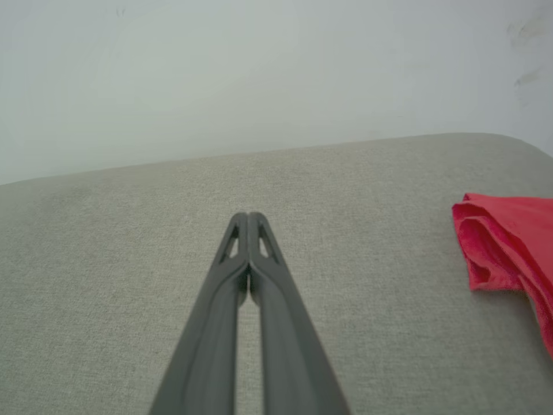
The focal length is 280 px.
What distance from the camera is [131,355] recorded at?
0.695ft

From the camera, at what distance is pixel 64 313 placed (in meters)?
0.24

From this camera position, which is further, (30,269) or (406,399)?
(30,269)

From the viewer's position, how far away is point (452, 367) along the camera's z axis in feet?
0.64

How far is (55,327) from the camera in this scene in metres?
0.23

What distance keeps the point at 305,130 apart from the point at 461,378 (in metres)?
0.52

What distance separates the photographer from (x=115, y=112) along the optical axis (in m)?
0.61

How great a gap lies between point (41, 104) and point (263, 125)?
0.54m

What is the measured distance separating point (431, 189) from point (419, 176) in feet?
0.10

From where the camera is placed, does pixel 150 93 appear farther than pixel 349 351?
Yes

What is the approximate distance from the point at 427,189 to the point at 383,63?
32.6 cm

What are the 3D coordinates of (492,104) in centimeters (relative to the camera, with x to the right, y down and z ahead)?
(42.4, -20.4, 58.4)

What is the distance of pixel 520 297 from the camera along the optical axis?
0.23 meters

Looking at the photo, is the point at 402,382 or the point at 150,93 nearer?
the point at 402,382

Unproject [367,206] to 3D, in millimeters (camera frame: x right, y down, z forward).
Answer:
(100, -1, 324)

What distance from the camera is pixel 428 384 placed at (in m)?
0.19

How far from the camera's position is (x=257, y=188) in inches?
14.79
